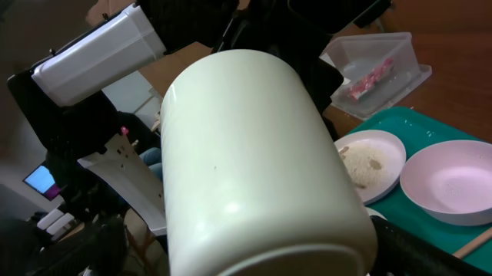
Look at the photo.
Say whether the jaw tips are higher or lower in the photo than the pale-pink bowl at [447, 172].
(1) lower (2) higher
1
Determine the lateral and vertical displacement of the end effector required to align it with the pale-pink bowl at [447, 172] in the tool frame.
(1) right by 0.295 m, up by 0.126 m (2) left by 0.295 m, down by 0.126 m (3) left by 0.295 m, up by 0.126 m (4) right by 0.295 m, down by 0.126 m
4
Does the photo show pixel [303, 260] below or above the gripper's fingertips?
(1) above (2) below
2
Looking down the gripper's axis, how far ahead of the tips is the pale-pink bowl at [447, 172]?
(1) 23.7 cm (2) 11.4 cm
1
